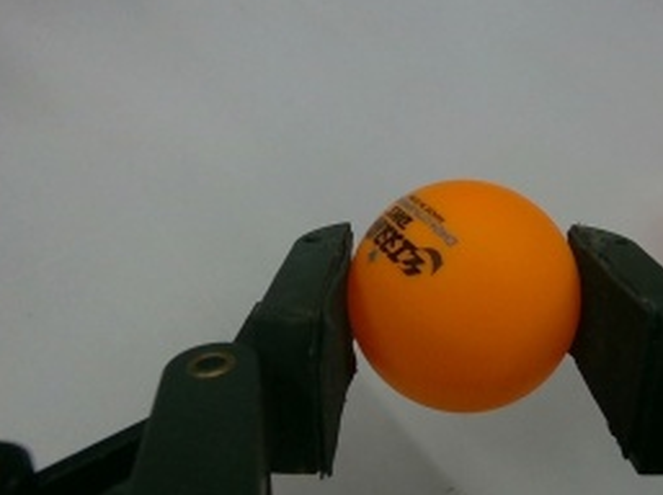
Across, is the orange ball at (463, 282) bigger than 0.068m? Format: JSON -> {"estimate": false}
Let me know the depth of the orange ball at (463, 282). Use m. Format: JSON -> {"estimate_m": 0.067}
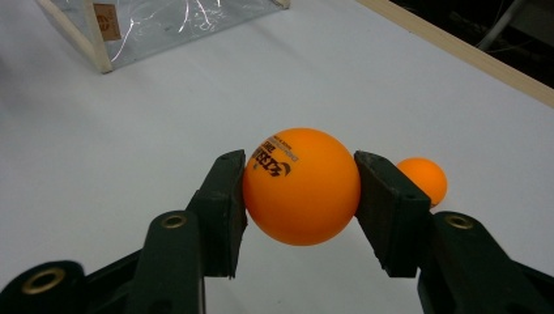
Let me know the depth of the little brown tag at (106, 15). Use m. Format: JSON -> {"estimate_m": 0.256}
